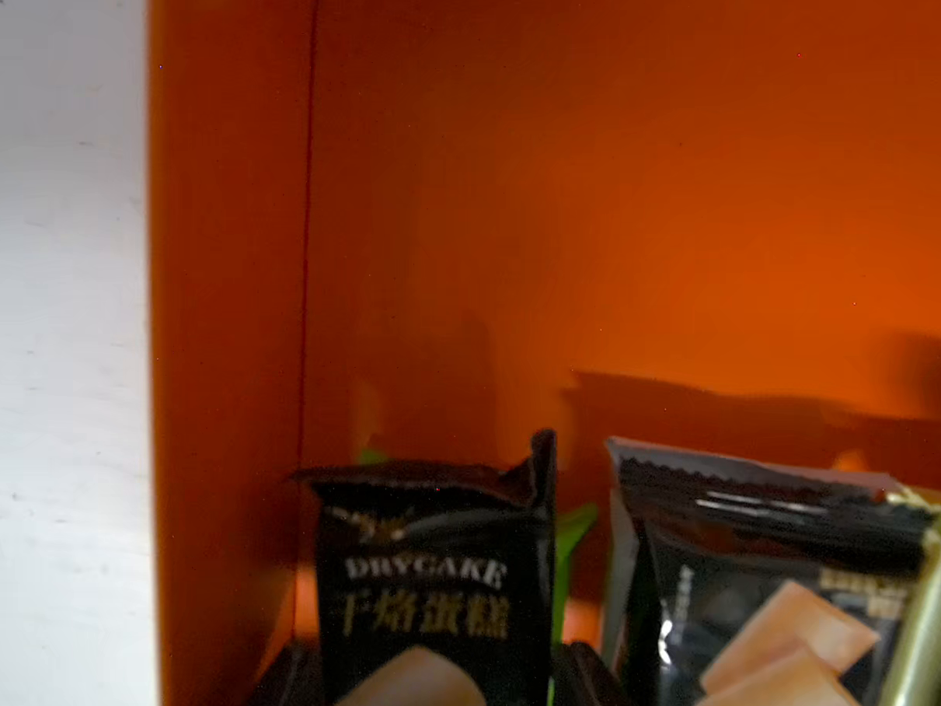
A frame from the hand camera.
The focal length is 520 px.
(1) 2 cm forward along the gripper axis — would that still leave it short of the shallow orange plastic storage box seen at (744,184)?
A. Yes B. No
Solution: A
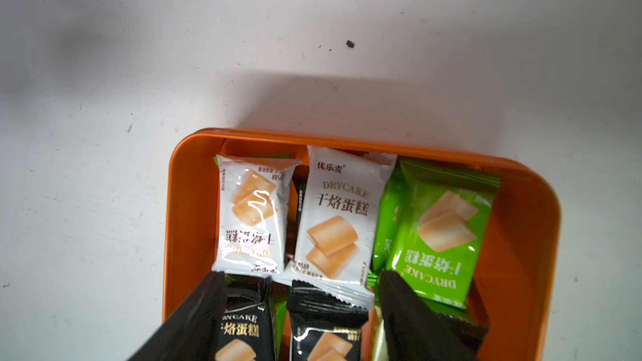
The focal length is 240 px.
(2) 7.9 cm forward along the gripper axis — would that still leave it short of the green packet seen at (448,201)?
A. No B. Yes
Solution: A
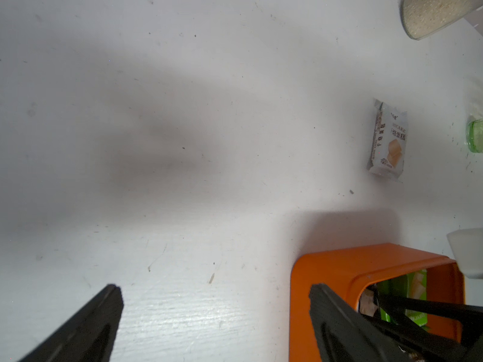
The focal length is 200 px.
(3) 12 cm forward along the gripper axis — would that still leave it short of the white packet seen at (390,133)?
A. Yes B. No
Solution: A
